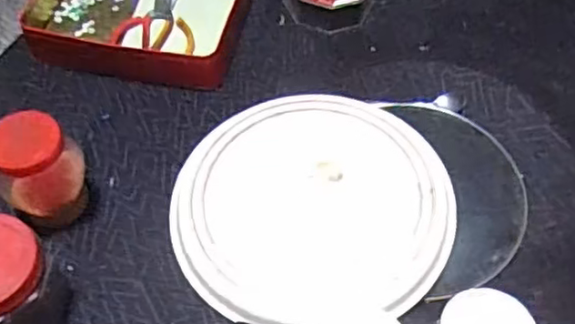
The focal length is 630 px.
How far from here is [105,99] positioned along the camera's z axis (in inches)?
31.67

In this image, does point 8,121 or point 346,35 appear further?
point 346,35

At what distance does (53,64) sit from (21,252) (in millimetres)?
340

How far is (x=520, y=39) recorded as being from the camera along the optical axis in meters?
0.872

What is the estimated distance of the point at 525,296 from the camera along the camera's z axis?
0.658 metres

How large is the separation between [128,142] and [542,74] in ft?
1.765

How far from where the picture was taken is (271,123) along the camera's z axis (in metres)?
0.754

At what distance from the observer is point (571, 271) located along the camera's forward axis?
2.198 feet

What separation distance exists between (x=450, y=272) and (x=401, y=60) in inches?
11.82

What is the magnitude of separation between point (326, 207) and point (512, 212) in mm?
216

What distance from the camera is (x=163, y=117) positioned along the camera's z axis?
793mm

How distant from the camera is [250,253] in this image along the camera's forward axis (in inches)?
25.75

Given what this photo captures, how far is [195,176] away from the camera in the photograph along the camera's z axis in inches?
28.20

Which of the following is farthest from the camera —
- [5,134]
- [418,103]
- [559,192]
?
[418,103]

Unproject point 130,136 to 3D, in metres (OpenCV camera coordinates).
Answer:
(-0.192, -0.031, 0.777)

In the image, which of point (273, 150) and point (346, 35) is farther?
point (346, 35)

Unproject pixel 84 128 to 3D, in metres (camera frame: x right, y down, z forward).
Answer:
(-0.250, -0.041, 0.781)

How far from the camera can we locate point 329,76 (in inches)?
32.83

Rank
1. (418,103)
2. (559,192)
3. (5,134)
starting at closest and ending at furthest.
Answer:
1. (5,134)
2. (559,192)
3. (418,103)

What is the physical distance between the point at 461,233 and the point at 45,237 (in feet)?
1.499

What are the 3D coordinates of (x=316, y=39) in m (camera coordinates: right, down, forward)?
(0.039, -0.166, 0.862)

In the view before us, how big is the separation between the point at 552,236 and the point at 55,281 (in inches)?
21.05
